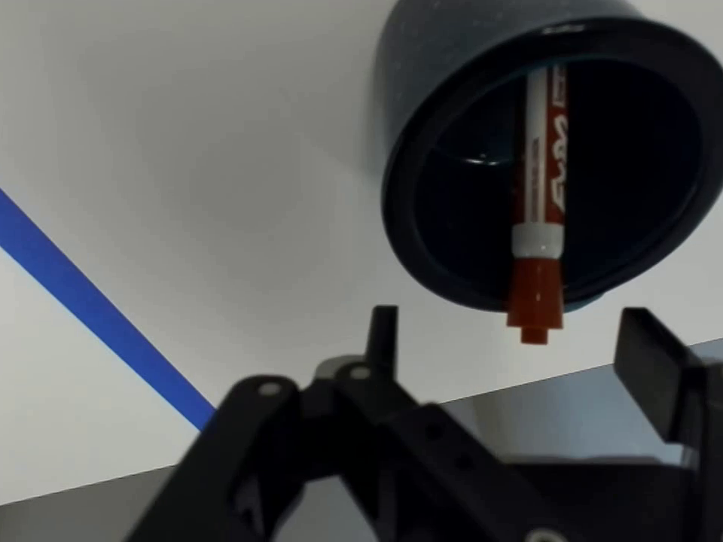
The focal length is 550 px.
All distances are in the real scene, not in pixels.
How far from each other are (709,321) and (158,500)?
36.5cm

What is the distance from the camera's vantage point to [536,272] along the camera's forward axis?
173 millimetres

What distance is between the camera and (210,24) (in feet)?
0.675

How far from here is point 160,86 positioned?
221mm

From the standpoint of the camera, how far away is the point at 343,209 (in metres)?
0.268

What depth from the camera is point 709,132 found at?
14.0 cm

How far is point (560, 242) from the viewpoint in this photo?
0.173 meters

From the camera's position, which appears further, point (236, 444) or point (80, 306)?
point (80, 306)

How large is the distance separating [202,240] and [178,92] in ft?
0.256

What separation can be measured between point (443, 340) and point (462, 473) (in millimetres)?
264

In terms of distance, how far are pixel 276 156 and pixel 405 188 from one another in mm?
111

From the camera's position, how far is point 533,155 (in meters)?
0.173

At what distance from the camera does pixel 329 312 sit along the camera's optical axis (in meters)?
0.320

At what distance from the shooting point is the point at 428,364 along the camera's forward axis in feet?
1.184

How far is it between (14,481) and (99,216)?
11.23 inches

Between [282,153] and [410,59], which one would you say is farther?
[282,153]

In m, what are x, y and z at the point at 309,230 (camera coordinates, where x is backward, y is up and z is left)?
(-0.276, 0.020, 0.026)

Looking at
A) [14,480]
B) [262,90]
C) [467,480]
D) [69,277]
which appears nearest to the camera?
[467,480]

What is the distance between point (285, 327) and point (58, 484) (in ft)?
0.843

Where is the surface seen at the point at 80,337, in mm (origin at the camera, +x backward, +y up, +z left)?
(-325, -38, 158)

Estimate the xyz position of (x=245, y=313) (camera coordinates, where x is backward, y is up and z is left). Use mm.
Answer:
(-317, -24, 65)

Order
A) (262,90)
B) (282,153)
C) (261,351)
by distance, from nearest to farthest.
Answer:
(262,90)
(282,153)
(261,351)

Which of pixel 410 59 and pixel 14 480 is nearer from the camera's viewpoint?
pixel 410 59
